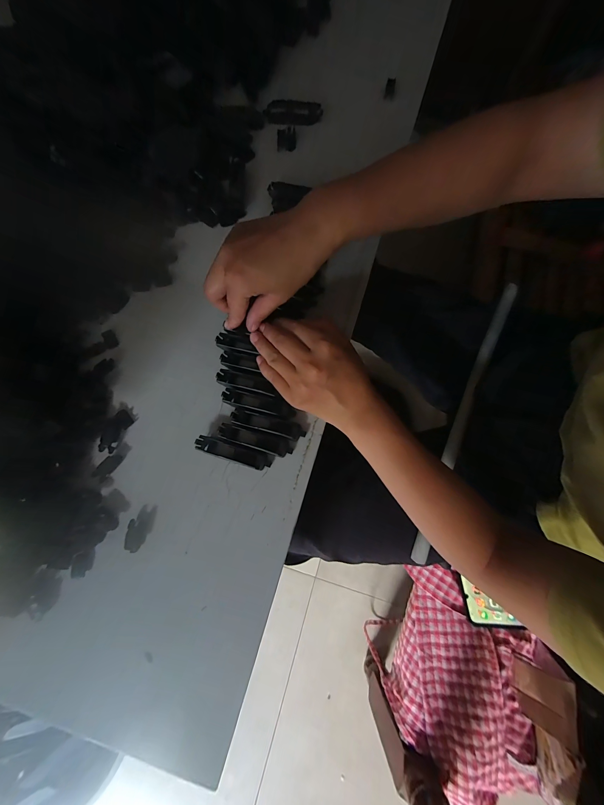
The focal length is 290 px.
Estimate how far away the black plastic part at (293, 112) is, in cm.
37.1
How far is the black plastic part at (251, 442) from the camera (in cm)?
28.6
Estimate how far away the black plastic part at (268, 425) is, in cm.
28.9
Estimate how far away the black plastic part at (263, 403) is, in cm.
29.2
